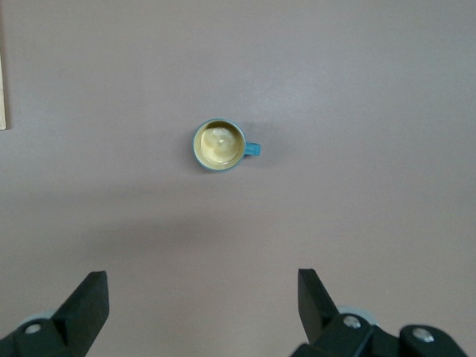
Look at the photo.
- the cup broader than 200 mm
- No.
